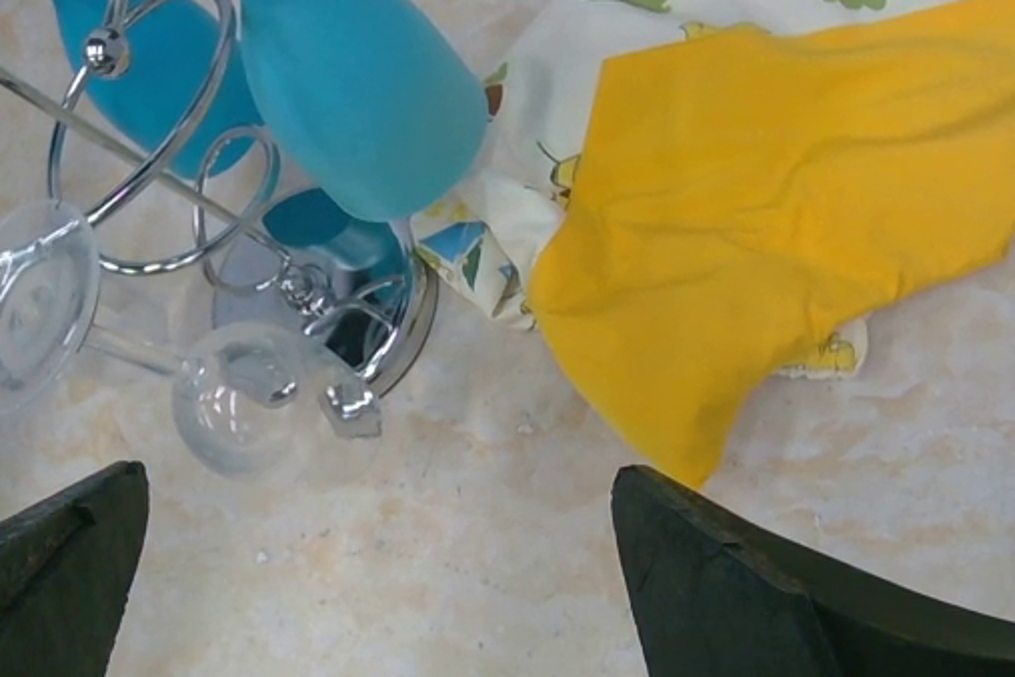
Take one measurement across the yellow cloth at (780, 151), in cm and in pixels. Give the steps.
Actual size ~ 14.5 cm
Endpoints: (697, 40), (893, 301)
Apparent size = sqrt((893 - 697)**2 + (301 - 40)**2) = 326 px
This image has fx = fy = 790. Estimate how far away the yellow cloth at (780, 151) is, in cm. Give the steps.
Depth = focal length * actual size / apparent size = 790 * 14.5 / 326 = 35.1 cm
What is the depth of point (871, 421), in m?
0.34
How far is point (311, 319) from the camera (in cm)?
45.6
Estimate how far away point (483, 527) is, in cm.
40.1
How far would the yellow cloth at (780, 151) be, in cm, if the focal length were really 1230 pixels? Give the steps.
Depth = focal length * actual size / apparent size = 1230 * 14.5 / 326 = 54.7 cm
